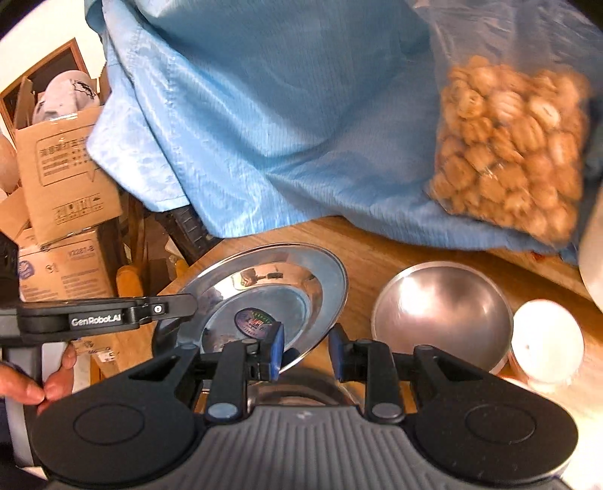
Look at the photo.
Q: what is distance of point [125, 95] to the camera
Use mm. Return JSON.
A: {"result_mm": 262}
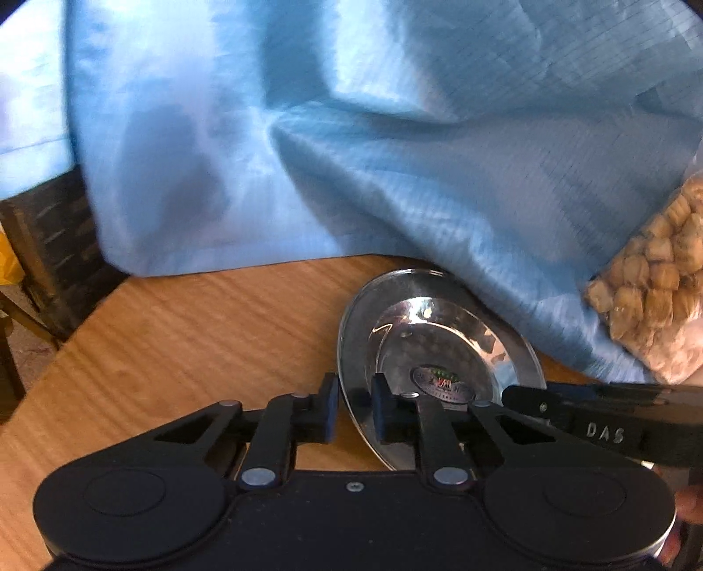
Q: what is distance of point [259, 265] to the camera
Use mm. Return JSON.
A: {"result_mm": 204}
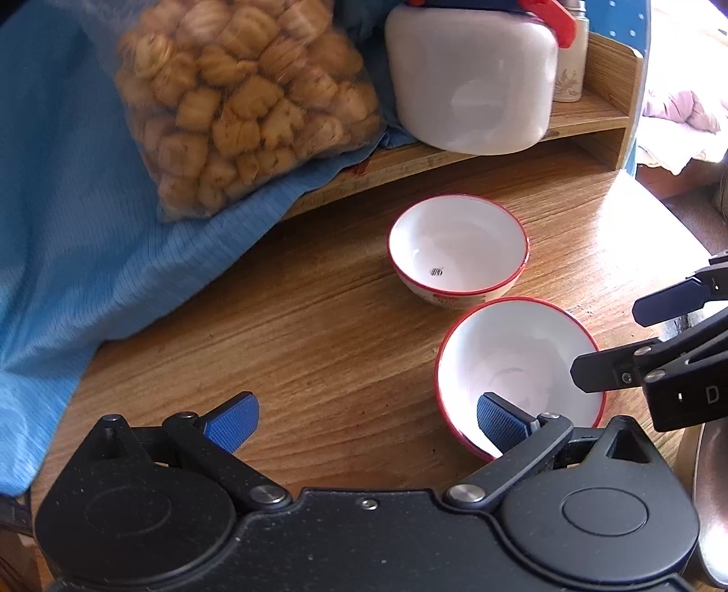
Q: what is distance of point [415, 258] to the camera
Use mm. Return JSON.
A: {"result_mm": 222}
